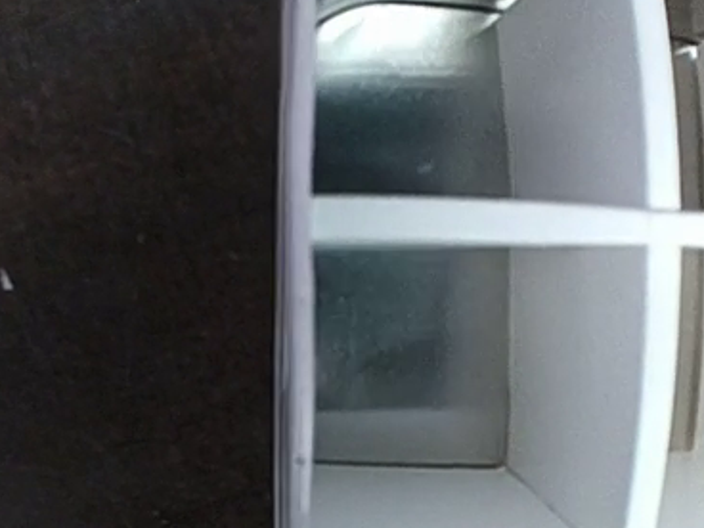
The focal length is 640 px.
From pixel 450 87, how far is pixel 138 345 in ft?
0.254

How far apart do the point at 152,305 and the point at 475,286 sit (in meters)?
0.062

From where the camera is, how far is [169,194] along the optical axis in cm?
11.7

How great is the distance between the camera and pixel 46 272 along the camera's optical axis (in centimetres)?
11.4

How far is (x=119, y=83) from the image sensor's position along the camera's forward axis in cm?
11.5

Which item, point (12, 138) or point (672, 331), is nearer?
point (672, 331)

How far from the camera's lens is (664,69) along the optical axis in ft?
0.247

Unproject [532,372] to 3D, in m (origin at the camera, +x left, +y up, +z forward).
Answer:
(-0.033, -0.019, 0.112)

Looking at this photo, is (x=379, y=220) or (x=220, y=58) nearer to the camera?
(x=379, y=220)

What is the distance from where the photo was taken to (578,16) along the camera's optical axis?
0.088m

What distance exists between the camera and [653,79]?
0.246 feet

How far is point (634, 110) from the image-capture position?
7.7 cm

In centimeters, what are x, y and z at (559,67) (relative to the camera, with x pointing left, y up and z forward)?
(-3.3, 3.1, 9.7)

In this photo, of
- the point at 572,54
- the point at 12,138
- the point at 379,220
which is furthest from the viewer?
the point at 12,138

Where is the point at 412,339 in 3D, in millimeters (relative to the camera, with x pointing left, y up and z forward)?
(-12, -14, 122)

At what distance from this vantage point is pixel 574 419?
93 mm

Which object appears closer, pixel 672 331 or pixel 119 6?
pixel 672 331

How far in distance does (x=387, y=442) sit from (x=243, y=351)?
3.3cm

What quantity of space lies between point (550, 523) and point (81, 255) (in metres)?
0.095

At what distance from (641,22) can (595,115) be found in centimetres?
1.6

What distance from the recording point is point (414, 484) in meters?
0.111

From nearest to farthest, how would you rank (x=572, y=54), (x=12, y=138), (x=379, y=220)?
(x=379, y=220), (x=572, y=54), (x=12, y=138)

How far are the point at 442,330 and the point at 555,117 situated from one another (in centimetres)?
4.5
